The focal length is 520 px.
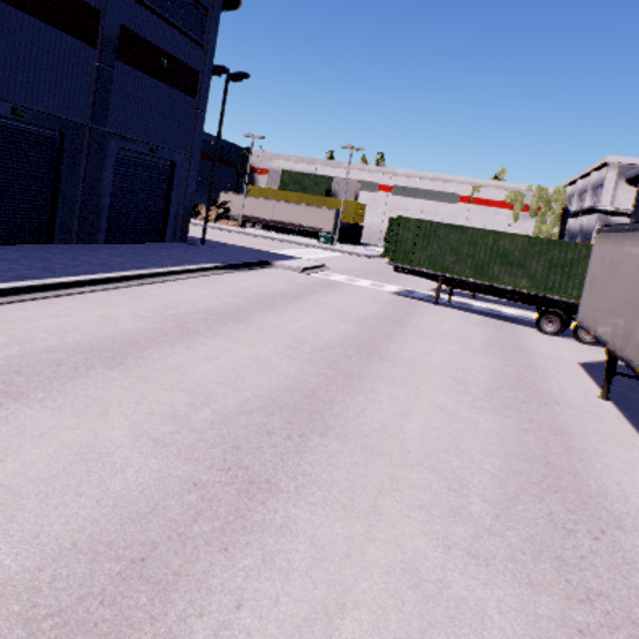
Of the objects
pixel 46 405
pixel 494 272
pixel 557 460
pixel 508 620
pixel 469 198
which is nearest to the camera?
pixel 508 620

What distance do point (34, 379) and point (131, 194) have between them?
723 inches

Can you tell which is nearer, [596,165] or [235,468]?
[235,468]

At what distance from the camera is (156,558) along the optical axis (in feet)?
15.1

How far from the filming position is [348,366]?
11.4 m

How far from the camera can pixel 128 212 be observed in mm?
24001

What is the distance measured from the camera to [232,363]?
10139 mm

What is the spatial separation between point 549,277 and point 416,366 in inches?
427

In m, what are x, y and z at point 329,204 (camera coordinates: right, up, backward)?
(1.08, 14.76, -64.26)

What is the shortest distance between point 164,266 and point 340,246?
1352 inches

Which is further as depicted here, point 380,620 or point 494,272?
point 494,272

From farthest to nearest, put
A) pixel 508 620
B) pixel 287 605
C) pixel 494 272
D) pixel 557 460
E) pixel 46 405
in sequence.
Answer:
pixel 494 272
pixel 557 460
pixel 46 405
pixel 508 620
pixel 287 605

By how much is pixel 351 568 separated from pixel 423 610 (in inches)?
26.4

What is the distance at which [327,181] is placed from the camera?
66.0m

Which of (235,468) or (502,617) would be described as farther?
(235,468)

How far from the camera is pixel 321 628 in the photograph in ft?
14.1

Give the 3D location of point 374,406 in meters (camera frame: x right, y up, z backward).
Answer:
(0.91, -1.44, -9.31)

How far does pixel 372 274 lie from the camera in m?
32.4

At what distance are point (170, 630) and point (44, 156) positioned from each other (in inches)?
752

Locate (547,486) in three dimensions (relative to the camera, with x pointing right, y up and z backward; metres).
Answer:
(3.04, -2.18, -7.62)

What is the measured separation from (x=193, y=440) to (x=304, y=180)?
199ft

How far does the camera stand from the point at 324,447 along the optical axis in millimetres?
7375

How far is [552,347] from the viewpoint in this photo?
60.2 ft
